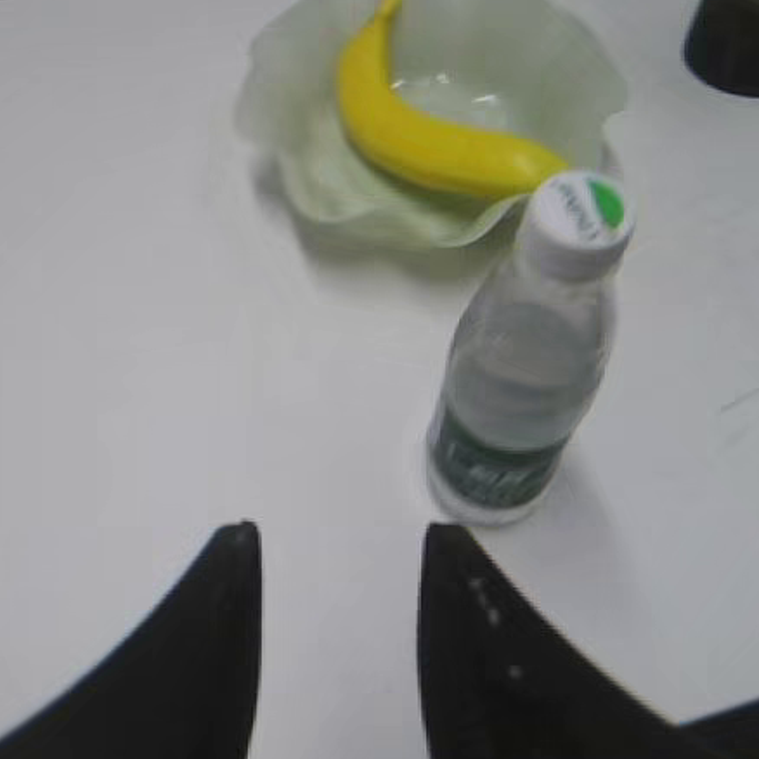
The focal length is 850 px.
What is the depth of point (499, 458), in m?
0.318
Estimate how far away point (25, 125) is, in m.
0.539
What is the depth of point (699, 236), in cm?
46.9
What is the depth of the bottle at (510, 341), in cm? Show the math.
Real size ≈ 5.1 cm
Opposite edges: (458, 324), (601, 372)
Size in pixels = √((601 - 458)² + (372 - 324)²) = 151 px
Depth = focal length · real size / size in pixels = 850 · 5.1 / 151 = 28.7 cm
